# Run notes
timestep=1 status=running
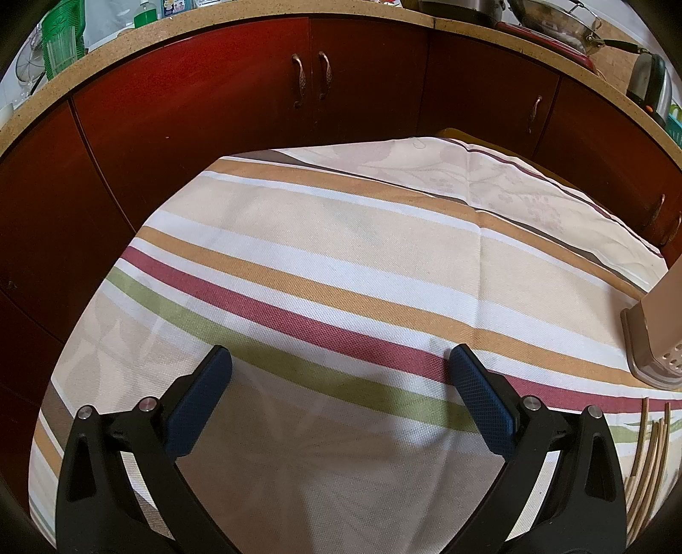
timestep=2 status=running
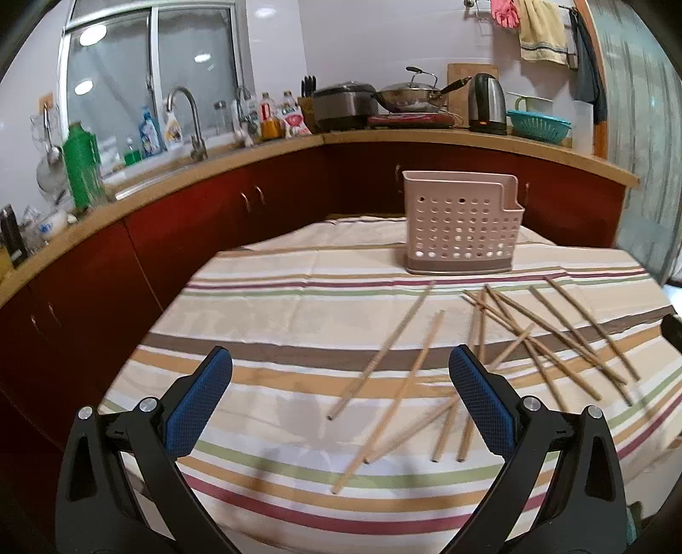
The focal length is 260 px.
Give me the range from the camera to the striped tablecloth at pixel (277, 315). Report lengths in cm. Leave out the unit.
34.8
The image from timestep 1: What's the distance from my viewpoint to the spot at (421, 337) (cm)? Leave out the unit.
12.0
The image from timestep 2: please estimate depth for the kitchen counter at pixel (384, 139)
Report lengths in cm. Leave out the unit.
80.2
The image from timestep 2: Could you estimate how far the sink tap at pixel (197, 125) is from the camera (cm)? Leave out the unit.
91.6
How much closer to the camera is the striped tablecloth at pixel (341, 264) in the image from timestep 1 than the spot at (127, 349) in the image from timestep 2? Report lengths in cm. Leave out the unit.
40.5
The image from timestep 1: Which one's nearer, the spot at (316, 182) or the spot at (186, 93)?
spot at (316, 182)
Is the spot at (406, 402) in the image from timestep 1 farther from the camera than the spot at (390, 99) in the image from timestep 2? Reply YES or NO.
NO
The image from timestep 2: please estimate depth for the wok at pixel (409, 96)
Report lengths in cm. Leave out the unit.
83.2
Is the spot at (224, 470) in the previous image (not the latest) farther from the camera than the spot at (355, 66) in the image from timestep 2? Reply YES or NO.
NO
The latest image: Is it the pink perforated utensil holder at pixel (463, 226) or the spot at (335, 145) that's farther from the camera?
spot at (335, 145)
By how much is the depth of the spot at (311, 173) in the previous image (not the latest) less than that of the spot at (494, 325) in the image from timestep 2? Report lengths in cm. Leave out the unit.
8.1
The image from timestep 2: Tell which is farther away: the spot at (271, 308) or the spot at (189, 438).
spot at (271, 308)
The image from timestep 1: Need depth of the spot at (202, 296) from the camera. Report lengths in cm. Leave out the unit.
13.3
